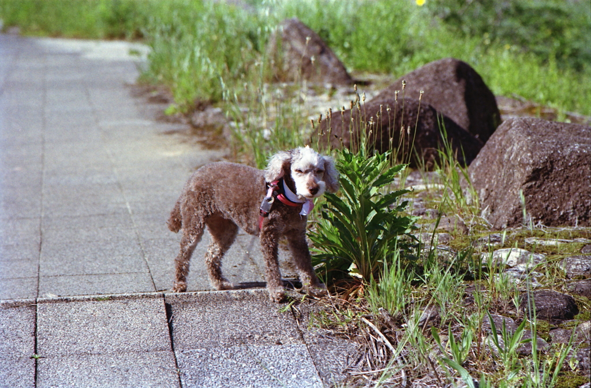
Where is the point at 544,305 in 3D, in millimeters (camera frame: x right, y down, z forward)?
(1358, 607, 3320)

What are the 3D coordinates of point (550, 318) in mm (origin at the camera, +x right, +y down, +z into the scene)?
(1365, 663, 3256)

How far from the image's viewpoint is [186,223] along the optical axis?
3.58 meters

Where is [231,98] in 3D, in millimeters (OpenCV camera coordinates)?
(-781, -1166, 7453)

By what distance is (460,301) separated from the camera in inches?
127

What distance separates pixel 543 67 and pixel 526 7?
9.07ft

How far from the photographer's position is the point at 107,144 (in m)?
7.20

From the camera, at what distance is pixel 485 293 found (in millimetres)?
3424

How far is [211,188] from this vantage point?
11.5 ft

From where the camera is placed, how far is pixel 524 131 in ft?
15.2

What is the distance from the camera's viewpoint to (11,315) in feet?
11.0

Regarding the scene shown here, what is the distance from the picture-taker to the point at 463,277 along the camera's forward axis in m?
3.49

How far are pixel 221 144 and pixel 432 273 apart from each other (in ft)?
13.4

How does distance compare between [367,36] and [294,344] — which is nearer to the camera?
[294,344]

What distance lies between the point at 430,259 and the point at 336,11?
28.5ft

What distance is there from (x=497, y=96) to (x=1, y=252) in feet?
22.1

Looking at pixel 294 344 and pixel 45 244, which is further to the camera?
pixel 45 244

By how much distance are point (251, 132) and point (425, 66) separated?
234cm

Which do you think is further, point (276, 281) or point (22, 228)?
point (22, 228)

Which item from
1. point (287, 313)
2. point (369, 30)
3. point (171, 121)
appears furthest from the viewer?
point (369, 30)

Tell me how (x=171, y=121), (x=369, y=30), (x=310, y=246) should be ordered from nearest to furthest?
1. (x=310, y=246)
2. (x=171, y=121)
3. (x=369, y=30)

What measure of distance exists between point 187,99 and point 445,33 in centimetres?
543

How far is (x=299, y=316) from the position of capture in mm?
3404
